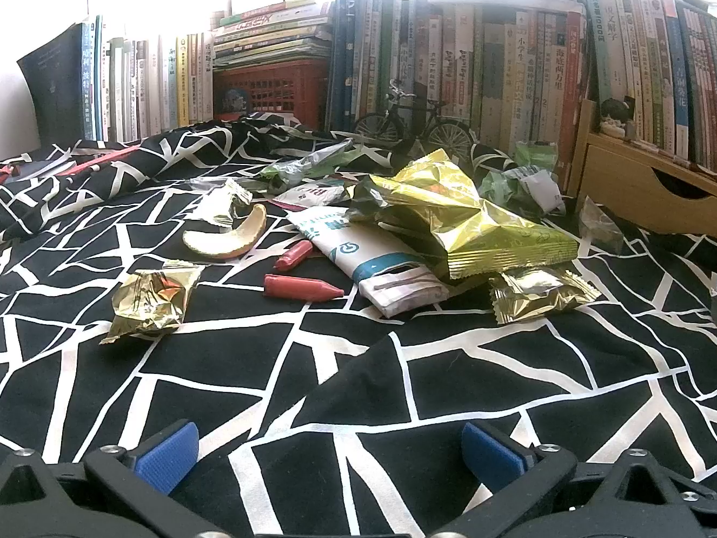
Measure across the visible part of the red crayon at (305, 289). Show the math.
True span: about 4.5 cm
Opposite edges: (264, 284), (343, 294)
Span in pixels = sqrt((343 - 264)^2 + (294 - 284)^2) = 80 px
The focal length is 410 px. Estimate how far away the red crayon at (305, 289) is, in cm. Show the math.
Distance = focal length * true span / span in pixels = 410 * 4.5 / 80 = 23.1 cm
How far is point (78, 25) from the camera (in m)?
0.347
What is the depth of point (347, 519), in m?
0.127
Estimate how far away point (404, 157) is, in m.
0.429
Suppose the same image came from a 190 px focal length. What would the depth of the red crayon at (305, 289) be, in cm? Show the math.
Distance = focal length * true span / span in pixels = 190 * 4.5 / 80 = 10.7 cm
